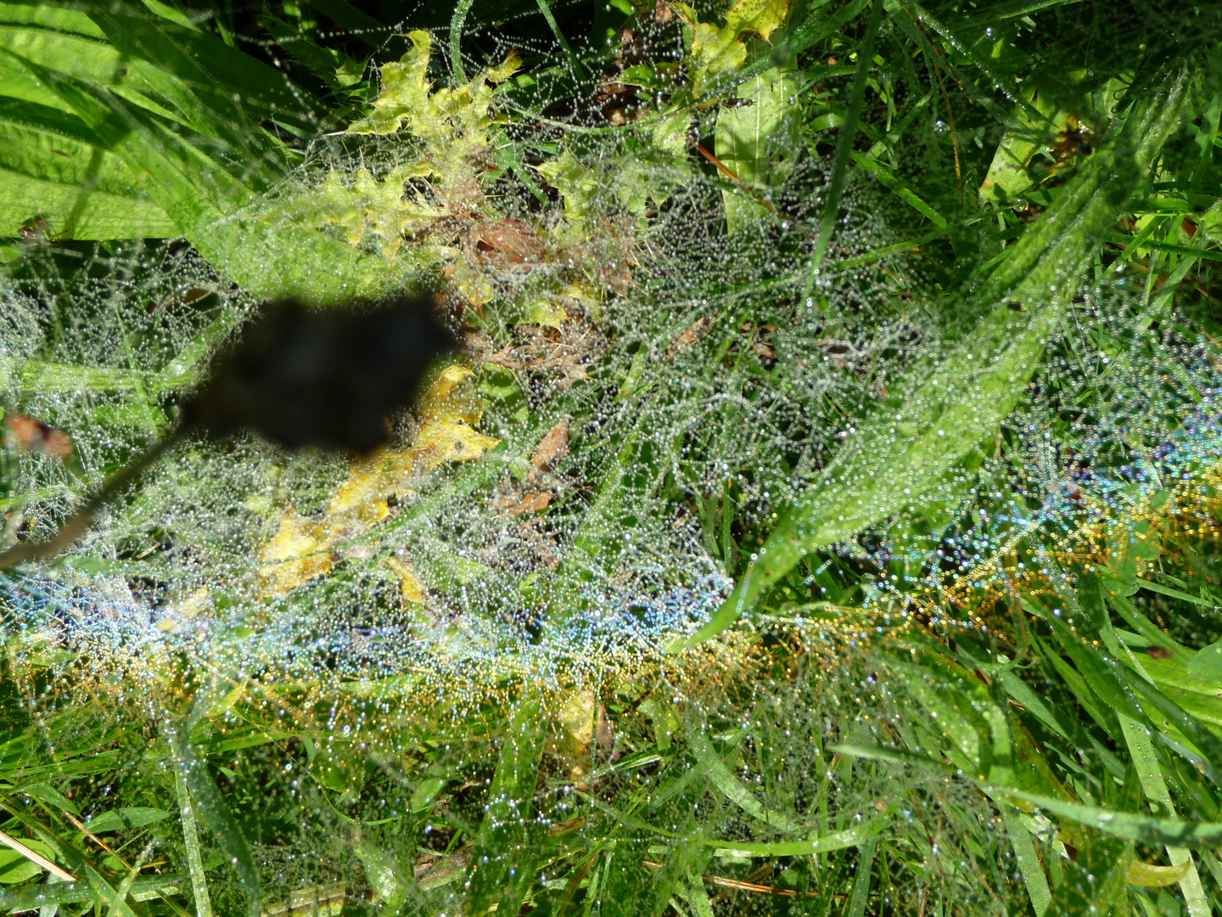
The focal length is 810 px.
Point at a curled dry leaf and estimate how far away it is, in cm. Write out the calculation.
Position in the image: (379, 489)
Opposite edges: (261, 594), (477, 396)
Apparent size = sqrt((477 - 261)^2 + (594 - 396)^2) = 293 px
Actual size ≈ 5.8 cm
Depth = focal length * actual size / apparent size = 810 * 5.8 / 293 = 16.0 cm
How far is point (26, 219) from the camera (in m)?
0.163
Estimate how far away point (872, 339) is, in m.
0.155
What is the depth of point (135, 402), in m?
0.166
